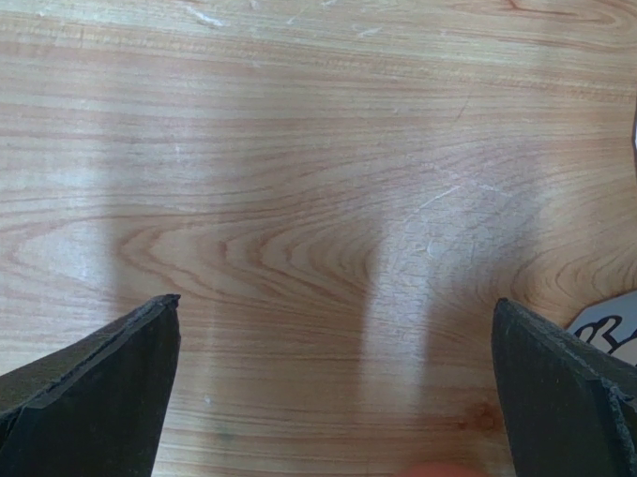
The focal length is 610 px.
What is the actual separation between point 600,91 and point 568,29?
0.077 feet

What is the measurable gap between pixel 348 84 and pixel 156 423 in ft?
0.378

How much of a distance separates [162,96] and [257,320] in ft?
0.247

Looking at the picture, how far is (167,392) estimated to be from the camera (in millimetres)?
140

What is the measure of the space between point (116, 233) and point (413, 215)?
9.3 cm

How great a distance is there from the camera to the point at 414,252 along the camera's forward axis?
0.655 ft

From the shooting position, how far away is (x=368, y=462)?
8.12 inches

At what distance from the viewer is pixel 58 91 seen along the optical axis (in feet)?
0.591

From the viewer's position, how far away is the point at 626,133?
20.5 cm

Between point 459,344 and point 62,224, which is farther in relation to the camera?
point 459,344

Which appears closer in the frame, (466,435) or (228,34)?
(228,34)

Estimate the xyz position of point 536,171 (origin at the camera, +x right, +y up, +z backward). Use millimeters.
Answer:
(73, 22, -202)

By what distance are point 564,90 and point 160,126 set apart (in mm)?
131

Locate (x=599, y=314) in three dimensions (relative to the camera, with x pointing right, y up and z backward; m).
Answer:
(0.094, -0.026, -0.201)

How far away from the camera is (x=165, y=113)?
7.27 inches

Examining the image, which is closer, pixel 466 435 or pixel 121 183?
pixel 121 183

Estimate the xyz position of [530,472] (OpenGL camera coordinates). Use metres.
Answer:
(0.042, -0.046, -0.118)

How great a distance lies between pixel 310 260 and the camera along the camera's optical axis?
196mm

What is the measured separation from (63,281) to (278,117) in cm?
8.2

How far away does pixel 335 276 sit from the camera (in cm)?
19.7

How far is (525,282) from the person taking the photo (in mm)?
206
